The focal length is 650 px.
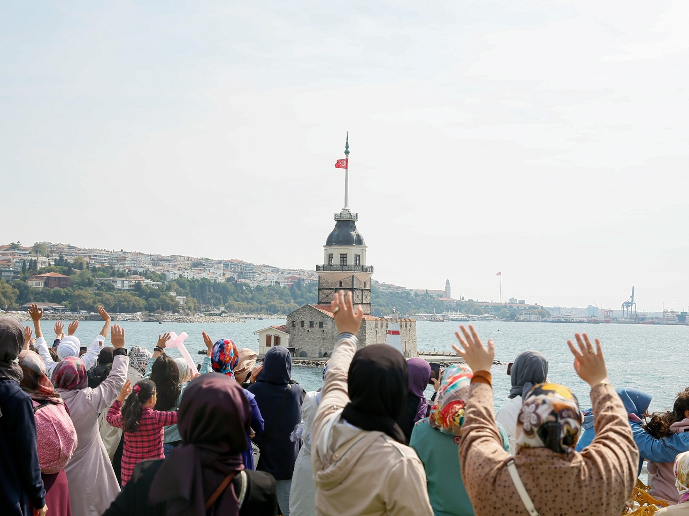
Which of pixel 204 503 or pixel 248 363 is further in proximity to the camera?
pixel 248 363

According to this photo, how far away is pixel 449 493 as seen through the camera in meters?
3.03

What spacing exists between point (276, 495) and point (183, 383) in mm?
3364

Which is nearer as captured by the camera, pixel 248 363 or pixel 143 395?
pixel 143 395

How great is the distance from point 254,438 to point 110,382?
1.05 m

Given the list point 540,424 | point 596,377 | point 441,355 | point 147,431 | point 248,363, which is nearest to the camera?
point 540,424

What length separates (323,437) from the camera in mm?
2499

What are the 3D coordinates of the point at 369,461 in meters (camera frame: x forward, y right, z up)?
(2.40, 0.09, -0.76)

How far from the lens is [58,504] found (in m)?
3.96

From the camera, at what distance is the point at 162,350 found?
4.98 m

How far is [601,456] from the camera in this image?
2.15 metres

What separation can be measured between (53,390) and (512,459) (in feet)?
9.43

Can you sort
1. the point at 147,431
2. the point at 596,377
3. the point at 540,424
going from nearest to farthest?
the point at 540,424 < the point at 596,377 < the point at 147,431

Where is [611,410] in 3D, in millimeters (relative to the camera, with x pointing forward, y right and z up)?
(2339, 972, -556)

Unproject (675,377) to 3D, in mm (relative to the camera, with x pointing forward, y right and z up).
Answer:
(56859, 29349, -10564)

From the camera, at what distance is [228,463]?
2.19 m

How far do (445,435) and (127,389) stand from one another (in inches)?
86.9

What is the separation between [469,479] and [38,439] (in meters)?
2.67

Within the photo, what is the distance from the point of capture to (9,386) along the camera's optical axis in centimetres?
344

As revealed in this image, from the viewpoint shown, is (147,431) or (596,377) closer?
(596,377)

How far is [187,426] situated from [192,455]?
0.10 meters

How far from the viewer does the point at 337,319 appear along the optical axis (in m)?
3.04

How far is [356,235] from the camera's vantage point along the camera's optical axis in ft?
185
